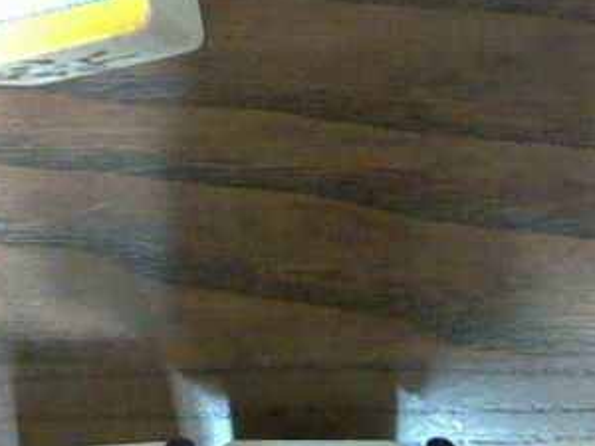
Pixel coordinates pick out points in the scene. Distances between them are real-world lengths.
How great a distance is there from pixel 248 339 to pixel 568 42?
0.068 meters

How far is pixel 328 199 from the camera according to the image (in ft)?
0.335

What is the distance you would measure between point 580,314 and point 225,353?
0.192 feet

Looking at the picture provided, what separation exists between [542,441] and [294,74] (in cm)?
7.4

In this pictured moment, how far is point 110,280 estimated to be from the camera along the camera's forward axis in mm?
106

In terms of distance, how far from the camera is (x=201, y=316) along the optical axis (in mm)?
107

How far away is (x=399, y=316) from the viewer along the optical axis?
105 millimetres

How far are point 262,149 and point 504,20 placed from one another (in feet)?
0.134

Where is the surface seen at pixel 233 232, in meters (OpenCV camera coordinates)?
(-0.010, 0.002, 0.104)

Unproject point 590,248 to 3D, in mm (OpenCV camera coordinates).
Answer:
(46, 4, 102)

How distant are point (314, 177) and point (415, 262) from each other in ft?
0.070

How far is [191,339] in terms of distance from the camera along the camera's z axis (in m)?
0.108

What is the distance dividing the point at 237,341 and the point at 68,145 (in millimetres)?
42

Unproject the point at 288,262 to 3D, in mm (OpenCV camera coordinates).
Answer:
(-1, 6, 104)

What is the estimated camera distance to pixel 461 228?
10.2 cm

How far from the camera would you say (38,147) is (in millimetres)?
103

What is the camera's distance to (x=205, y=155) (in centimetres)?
10.2

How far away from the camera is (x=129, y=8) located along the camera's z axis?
0.226ft
